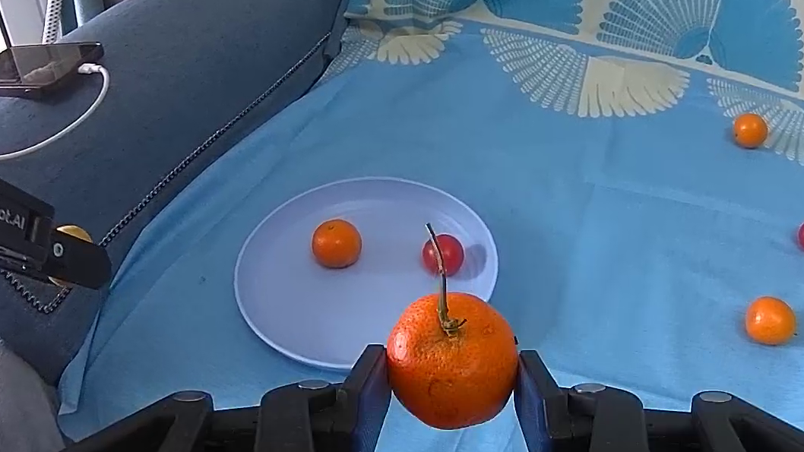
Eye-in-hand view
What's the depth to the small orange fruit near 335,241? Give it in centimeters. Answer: 42.5 cm
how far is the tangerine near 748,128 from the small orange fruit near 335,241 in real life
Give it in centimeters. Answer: 43.3 cm
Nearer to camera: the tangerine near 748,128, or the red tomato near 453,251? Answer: The red tomato
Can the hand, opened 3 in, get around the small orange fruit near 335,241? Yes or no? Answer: Yes
